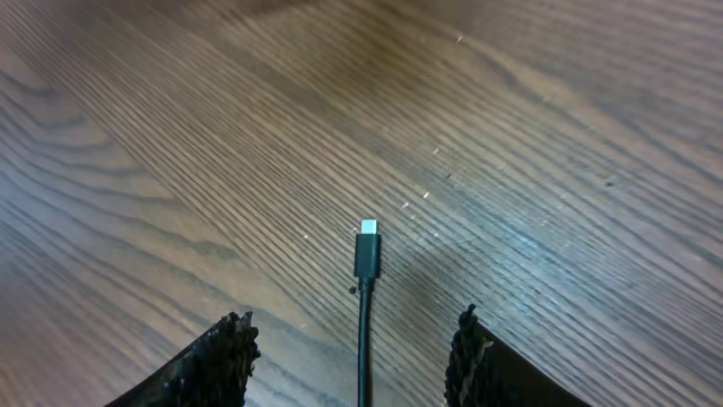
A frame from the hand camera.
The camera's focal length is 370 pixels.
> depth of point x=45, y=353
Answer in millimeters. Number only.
198
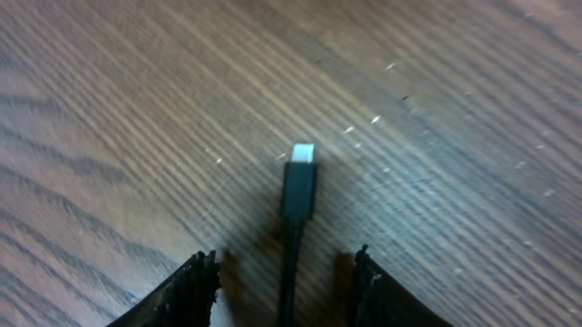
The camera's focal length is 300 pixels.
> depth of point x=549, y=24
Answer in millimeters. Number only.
116
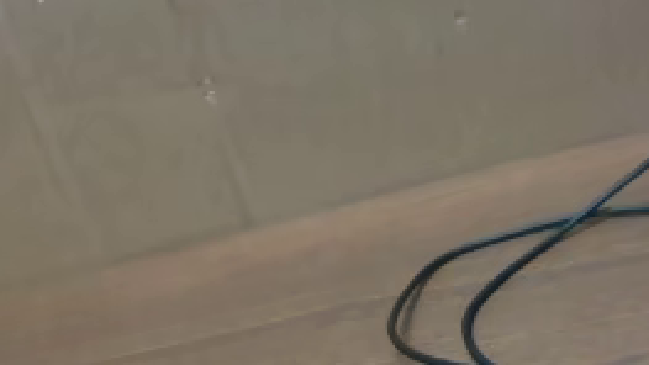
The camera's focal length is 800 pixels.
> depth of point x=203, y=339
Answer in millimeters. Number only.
510
